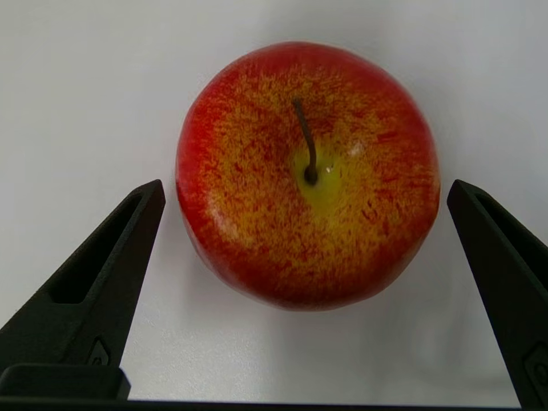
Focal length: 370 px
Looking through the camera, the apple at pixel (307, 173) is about 0.11 meters away.
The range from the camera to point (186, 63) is 0.18 meters.
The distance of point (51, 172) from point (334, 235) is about 0.13 meters.
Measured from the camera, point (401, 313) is 0.16 meters away.
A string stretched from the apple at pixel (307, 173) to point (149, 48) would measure 0.12 meters.
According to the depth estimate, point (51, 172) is 0.16 meters from the camera.
